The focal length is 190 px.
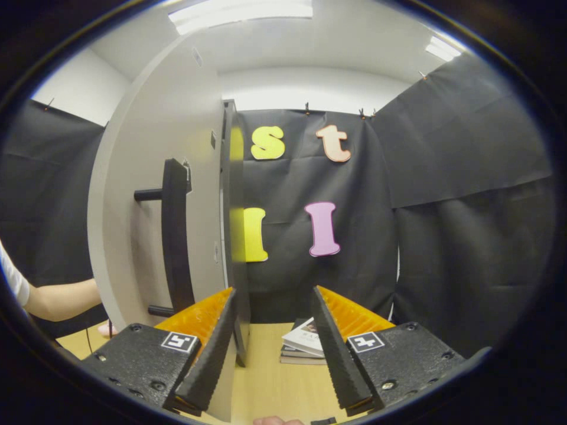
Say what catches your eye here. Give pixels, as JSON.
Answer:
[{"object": "wooden table", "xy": [272, 383]}]

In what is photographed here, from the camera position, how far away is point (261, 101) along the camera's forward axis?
3.228 feet

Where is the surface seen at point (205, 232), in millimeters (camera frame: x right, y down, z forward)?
(-129, 38, 292)

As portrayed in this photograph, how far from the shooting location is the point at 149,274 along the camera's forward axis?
109 mm

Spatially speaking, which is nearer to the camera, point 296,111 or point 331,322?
point 331,322

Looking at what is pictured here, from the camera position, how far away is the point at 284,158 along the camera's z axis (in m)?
0.917

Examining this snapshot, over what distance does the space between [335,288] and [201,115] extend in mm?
923

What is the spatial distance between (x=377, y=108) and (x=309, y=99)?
466 mm

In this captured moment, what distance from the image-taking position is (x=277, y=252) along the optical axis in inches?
33.41

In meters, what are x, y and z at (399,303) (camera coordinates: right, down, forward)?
(0.630, 0.539, 0.755)

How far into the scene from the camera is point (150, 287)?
0.348 ft

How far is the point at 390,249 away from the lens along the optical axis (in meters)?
0.821

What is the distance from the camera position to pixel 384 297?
0.801 meters

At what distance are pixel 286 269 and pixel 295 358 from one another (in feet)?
1.519

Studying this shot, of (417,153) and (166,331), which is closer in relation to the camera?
(166,331)

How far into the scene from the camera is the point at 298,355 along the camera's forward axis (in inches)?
17.69

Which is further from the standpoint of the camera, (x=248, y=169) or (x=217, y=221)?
(x=248, y=169)

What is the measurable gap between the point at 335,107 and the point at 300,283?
3.830 ft
